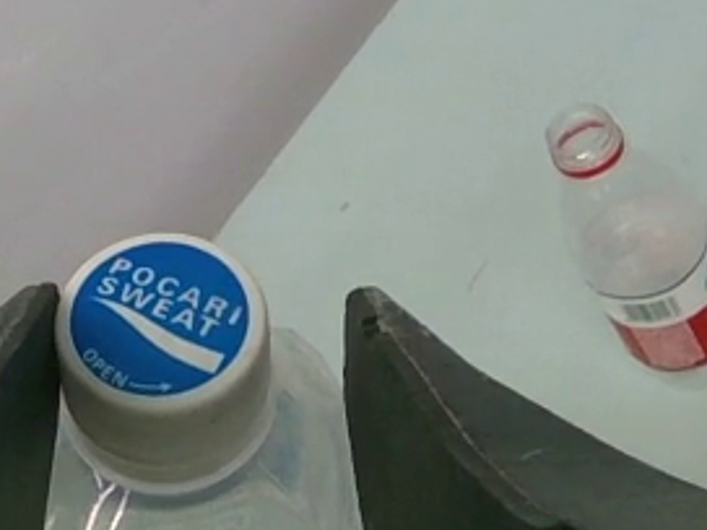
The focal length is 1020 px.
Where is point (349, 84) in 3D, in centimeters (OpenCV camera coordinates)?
(-0.5, -15.3, 86.0)

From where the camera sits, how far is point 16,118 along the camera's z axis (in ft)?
2.455

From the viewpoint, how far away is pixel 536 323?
0.626m

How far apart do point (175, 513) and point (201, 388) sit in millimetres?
37

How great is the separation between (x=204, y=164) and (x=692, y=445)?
19.06 inches

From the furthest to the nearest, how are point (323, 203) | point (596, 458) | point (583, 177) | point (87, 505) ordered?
point (323, 203), point (583, 177), point (87, 505), point (596, 458)

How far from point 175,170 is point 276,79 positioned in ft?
0.416

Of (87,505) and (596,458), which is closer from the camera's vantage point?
(596,458)

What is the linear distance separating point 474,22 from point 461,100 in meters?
0.083

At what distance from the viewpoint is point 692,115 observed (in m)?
0.654

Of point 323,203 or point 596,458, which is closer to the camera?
point 596,458

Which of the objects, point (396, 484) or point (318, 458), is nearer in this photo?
point (396, 484)

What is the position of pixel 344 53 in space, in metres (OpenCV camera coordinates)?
(-0.010, -0.197, 0.944)

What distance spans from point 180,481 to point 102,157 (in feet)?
2.296

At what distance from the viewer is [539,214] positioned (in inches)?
26.43

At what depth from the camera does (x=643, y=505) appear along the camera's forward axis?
0.252ft

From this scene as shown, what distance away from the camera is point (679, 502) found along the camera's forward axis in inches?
3.09

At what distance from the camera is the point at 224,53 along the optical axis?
0.857 m

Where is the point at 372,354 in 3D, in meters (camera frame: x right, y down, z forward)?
(0.002, 0.011, 0.126)

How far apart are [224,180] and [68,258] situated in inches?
6.31

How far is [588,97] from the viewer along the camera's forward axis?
70.8 centimetres

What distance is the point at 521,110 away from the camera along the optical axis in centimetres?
73.5

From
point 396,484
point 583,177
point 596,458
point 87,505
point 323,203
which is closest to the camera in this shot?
point 596,458
